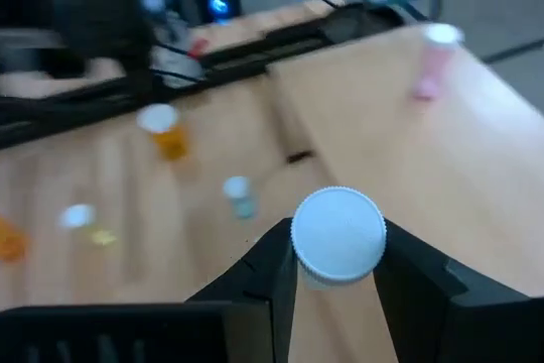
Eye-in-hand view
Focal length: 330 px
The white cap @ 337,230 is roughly 0.026 m across.
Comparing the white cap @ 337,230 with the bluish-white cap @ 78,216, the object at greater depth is the bluish-white cap.
